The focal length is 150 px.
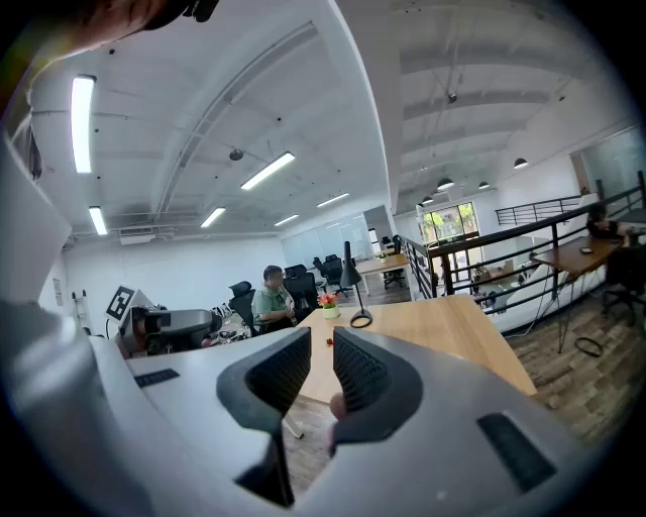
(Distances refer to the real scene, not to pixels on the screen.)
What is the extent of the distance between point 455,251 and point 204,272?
612.4cm

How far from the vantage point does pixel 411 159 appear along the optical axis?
395.7 cm

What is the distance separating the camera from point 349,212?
5.750 meters

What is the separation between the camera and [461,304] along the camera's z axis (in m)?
0.688

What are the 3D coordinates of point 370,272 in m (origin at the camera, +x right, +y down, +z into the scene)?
(0.752, 0.272, 2.391)

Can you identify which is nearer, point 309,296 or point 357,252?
point 309,296

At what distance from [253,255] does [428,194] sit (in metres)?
7.846

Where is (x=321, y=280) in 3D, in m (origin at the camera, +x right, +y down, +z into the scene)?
(-0.112, 0.946, 5.721)

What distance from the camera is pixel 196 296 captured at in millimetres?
3910

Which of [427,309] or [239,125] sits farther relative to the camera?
[239,125]

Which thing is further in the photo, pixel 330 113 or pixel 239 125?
pixel 330 113

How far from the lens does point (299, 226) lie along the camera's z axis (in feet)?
20.817

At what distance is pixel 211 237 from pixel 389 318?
19.376 ft

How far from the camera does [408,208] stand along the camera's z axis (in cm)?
604.8

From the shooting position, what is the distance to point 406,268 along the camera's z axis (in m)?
2.153

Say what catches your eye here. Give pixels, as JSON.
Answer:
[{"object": "strawberry", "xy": [330, 342]}]

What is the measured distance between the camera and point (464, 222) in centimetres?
486.4

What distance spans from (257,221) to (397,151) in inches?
231.11
